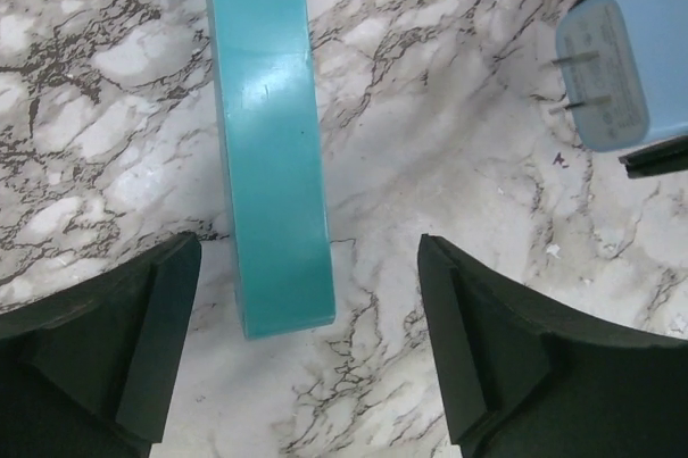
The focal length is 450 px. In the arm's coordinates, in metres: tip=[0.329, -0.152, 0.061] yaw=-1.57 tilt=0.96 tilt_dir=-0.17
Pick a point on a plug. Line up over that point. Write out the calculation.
Plug: at (603, 77)
Going straight down, the gripper lands at: (307, 247)
Offset right in the picture ~ 0.071 m
Offset up in the picture ~ 0.047 m
Picture right, in the arm's axes = (cos(yaw), sin(yaw)) = (cos(-1.57), sin(-1.57)) = (0.001, -1.000)
Picture up, in the arm's axes = (-sin(yaw), cos(yaw)) = (1.000, 0.001)
Move = offset right * picture right + offset up * picture up = 0.071 * (0.001, -1.000) + 0.047 * (1.000, 0.001) = (0.047, -0.071) m
Goal = tip + move = (0.329, -0.152) + (0.047, -0.071) = (0.376, -0.223) m
Distance to move = sqrt(0.047**2 + (-0.071)**2) = 0.085 m
Lined up before the move (within 0.02 m)? 0.085 >= 0.02, so no
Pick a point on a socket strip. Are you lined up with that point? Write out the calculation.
Socket strip: at (268, 117)
Going straight down, the gripper lands at: (307, 247)
Offset right in the picture ~ -0.014 m
Offset up in the picture ~ 0.042 m
Picture right, in the arm's axes = (cos(yaw), sin(yaw)) = (cos(-1.57), sin(-1.57)) = (0.001, -1.000)
Picture up, in the arm's axes = (-sin(yaw), cos(yaw)) = (1.000, 0.001)
Move = offset right * picture right + offset up * picture up = -0.014 * (0.001, -1.000) + 0.042 * (1.000, 0.001) = (0.042, 0.014) m
Goal = tip + move = (0.329, -0.152) + (0.042, 0.014) = (0.371, -0.138) m
Distance to move = sqrt(0.042**2 + 0.014**2) = 0.044 m
Lined up (within 0.02 m)? 0.044 >= 0.02, so no
